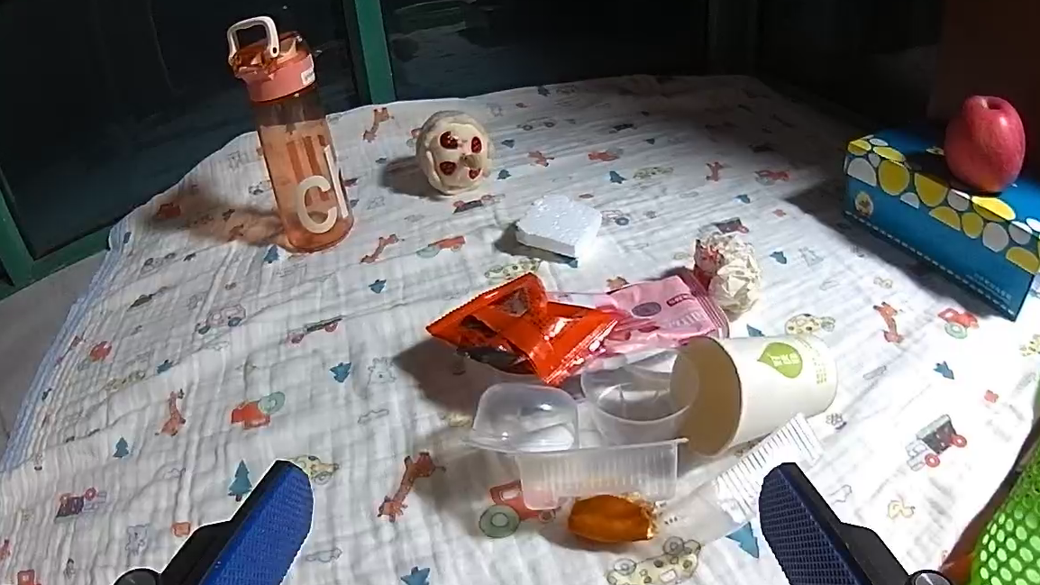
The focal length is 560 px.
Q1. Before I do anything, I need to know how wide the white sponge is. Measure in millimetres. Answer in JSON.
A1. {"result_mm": 64}

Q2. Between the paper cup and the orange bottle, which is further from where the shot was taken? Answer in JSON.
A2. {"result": "orange bottle"}

